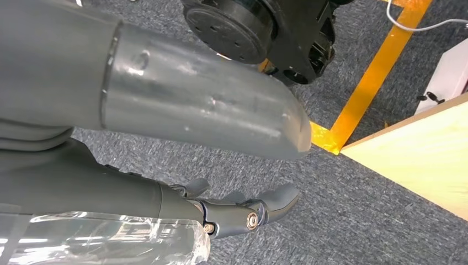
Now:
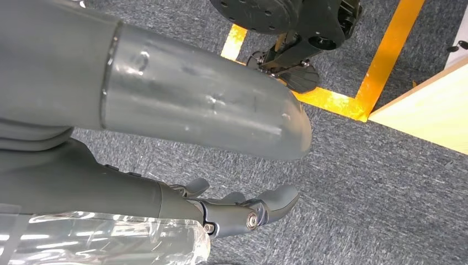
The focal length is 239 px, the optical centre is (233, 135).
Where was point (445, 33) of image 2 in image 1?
[418, 81]
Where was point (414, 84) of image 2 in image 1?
[386, 125]
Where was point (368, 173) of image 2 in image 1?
[334, 205]
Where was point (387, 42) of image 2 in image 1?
[365, 81]
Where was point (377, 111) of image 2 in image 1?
[349, 146]
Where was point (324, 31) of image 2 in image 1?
[296, 67]
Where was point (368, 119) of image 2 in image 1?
[340, 152]
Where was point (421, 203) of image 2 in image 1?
[380, 241]
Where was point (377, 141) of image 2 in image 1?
[346, 174]
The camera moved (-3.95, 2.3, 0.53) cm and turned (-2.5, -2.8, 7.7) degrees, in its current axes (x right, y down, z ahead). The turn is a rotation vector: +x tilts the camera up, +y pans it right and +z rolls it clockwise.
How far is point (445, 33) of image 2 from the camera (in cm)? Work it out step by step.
In image 1: (418, 81)
Lens distortion: small
With the camera's turn undone = (418, 81) rotated by (2.5, 2.8, -7.7) degrees = (430, 41)
Shift in x = 430 - 445 = -15 px
Pixels from centre = 430 - 233 = 197 px
Depth = (focal length * move right - pixels from centre * move ahead) / shift = (239 * (-3.95) - 197 * 0.53) / (-15) = (-944.05 - 104.41) / (-15) = -1048.46 / (-15) = 69.9 cm
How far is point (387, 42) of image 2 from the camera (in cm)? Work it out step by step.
In image 1: (365, 81)
Lens distortion: small
With the camera's turn undone = (365, 81) rotated by (2.5, 2.8, -7.7) degrees = (373, 49)
Shift in x = 373 - 387 = -14 px
Pixels from centre = 373 - 233 = 140 px
Depth = (focal length * move right - pixels from centre * move ahead) / shift = (239 * (-3.95) - 140 * 0.53) / (-14) = (-944.05 - 74.2) / (-14) = -1018.25 / (-14) = 72.7 cm
